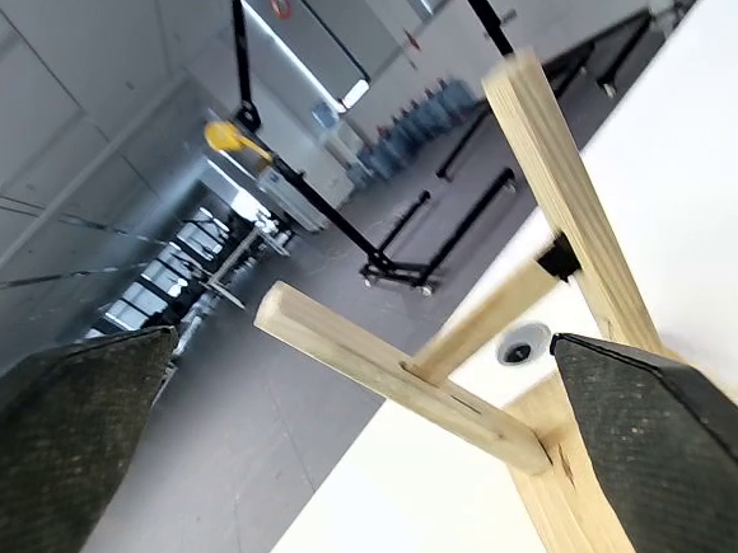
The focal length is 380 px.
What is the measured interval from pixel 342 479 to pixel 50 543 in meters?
0.42

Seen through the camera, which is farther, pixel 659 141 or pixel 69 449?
pixel 659 141

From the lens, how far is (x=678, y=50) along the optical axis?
0.54 meters

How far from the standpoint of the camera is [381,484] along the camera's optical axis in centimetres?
38.4

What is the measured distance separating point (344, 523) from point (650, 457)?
401mm

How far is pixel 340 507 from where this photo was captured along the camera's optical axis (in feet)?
1.32

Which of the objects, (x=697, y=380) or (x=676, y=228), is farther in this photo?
(x=676, y=228)

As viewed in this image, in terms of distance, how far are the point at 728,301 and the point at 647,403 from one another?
0.940 ft

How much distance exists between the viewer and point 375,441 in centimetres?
43.5

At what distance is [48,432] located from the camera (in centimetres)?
5.9

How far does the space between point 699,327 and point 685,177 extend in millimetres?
184

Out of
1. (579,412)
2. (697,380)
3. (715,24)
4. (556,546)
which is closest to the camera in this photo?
(697,380)

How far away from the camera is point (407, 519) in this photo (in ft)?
1.08

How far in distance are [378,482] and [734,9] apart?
29.09 inches

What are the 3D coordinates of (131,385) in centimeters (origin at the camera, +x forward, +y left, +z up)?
(7.7, 4.8, -2.2)

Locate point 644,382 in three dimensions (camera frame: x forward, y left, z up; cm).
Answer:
(6.2, -4.5, -1.7)

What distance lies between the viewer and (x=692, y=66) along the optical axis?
1.617 ft

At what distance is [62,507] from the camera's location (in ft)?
0.20

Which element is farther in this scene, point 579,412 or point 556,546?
point 556,546

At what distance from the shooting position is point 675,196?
0.37 m

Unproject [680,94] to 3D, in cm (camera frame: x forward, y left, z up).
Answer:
(47.5, -37.0, 21.5)

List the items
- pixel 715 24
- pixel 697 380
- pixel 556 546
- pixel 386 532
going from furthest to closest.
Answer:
pixel 715 24 → pixel 386 532 → pixel 556 546 → pixel 697 380
